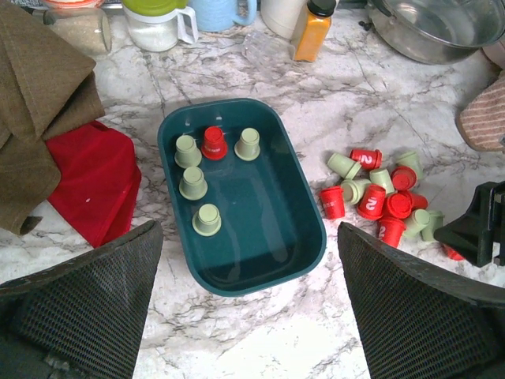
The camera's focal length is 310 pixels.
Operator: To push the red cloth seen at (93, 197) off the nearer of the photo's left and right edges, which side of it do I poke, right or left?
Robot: right
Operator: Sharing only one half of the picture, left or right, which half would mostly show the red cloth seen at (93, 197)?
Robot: left
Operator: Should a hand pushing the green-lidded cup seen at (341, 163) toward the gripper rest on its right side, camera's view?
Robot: yes
